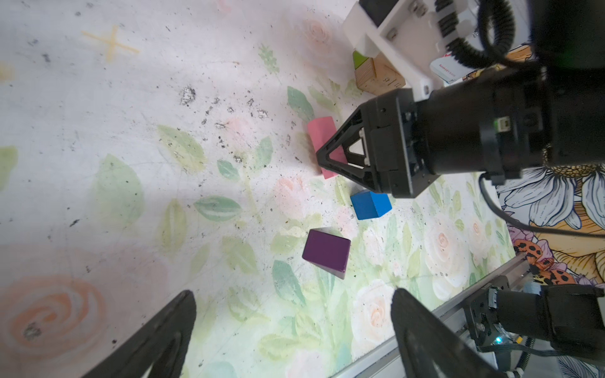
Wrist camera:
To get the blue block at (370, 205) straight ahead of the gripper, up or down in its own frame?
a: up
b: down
b
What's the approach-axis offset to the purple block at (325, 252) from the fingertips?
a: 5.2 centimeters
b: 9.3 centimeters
b
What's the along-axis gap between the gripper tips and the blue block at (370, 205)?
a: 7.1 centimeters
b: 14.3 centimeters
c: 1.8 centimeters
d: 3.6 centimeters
b
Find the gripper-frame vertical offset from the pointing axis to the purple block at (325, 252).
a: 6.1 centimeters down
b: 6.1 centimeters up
a
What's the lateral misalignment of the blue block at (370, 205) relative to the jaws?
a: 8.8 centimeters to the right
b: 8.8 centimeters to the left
a
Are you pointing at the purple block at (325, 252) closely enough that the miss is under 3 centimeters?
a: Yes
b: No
b
